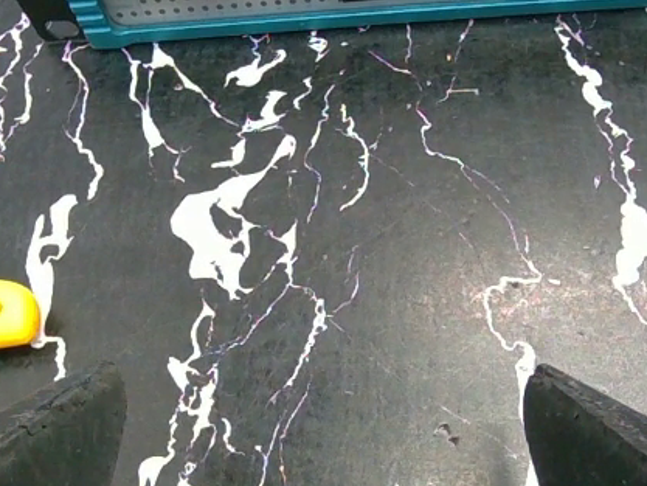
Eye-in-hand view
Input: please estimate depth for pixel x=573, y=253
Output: Pixel x=573, y=253 sits about 19.2 centimetres away.
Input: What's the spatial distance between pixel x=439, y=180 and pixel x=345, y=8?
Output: About 7.3 centimetres.
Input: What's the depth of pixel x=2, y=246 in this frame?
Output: Somewhere near 21.4 centimetres.
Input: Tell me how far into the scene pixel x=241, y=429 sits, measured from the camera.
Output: Maybe 17.8 centimetres.
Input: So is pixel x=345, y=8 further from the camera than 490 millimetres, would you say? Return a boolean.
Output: false
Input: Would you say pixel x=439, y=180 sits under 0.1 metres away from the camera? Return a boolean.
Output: false
